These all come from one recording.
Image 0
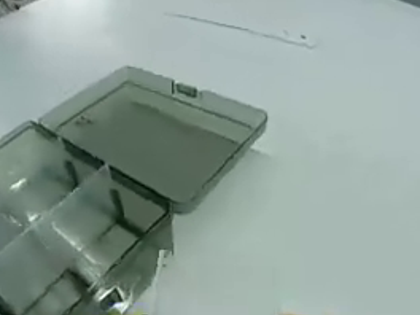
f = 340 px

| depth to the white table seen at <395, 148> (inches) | 11.9 |
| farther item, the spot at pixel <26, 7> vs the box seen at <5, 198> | spot at pixel <26, 7> |
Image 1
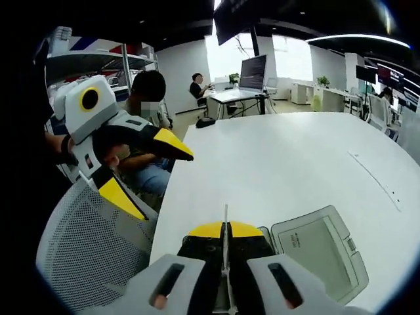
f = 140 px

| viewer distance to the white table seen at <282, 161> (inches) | 13.9 |
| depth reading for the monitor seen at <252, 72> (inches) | 29.2 |
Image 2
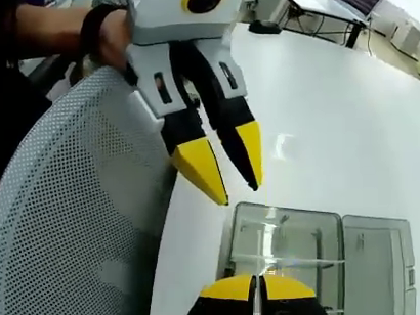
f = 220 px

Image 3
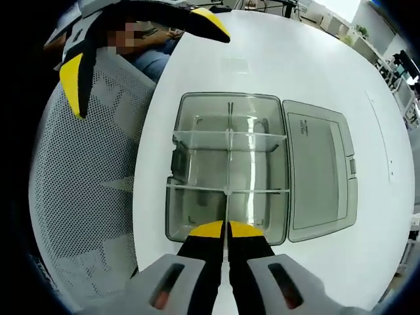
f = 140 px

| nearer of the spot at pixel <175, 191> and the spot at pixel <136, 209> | spot at pixel <175, 191> |
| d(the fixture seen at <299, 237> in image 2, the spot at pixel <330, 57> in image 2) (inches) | 21.1 |
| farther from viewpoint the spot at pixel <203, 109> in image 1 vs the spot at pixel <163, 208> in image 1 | spot at pixel <203, 109> in image 1 |
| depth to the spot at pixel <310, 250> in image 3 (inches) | 5.5 |
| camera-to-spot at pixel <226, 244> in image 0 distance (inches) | 8.9 |
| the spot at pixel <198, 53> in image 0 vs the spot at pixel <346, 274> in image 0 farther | spot at pixel <198, 53> in image 0 |
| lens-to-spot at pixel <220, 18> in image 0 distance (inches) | 22.4 |
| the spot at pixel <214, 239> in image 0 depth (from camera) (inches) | 9.0 |
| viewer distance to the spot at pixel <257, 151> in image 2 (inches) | 6.0 |
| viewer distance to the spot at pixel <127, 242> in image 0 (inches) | 8.9 |
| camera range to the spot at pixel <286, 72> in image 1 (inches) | 145.0 |
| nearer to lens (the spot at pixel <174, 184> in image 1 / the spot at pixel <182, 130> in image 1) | spot at pixel <174, 184> in image 1 |
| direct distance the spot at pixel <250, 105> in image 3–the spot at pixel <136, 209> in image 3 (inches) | 8.3 |
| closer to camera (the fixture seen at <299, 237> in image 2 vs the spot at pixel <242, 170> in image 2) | spot at pixel <242, 170> in image 2 |
